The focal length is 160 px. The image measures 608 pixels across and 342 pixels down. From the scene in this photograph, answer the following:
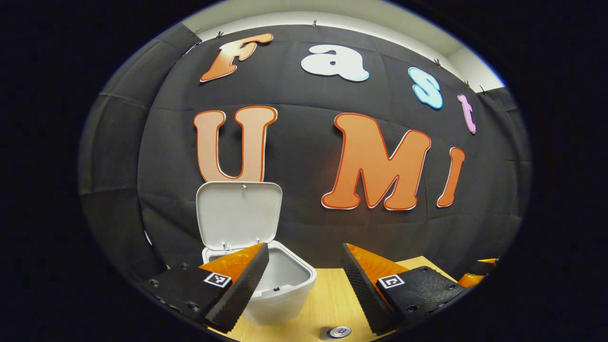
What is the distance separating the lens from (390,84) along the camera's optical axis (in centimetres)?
36.9

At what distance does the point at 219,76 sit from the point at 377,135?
1.950ft

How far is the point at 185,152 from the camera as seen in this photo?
16.62 inches

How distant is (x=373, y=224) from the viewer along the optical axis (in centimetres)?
47.0

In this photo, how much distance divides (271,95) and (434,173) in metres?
0.643

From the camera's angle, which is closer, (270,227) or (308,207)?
(270,227)

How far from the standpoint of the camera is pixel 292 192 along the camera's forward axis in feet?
1.431

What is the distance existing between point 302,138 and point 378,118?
236mm

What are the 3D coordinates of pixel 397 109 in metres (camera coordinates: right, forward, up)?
(0.300, 0.380, 0.235)

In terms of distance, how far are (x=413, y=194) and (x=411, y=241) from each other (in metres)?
0.311

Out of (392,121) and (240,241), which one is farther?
(392,121)

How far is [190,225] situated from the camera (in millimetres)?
473

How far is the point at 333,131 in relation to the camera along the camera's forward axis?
15.54 inches

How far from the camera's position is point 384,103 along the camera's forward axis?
380mm

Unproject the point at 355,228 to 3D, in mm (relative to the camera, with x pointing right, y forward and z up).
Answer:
(177, 474, -216)

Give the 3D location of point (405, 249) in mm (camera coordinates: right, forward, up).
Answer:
(489, 525, -416)

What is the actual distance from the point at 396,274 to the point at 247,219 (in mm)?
334

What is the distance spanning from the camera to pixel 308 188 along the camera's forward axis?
17.00 inches

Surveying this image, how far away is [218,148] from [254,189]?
0.226 meters

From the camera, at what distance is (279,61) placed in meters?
0.378
